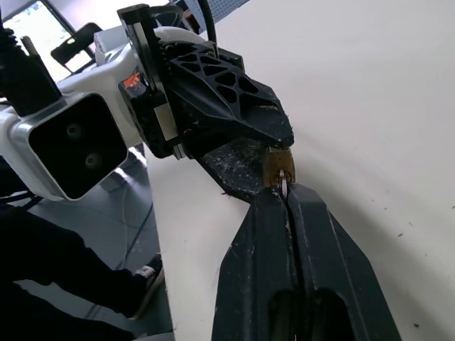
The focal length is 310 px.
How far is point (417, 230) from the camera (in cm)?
18.1
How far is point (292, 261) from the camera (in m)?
0.06
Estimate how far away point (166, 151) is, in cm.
17.1
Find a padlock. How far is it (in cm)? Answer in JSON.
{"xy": [277, 163], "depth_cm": 10.6}
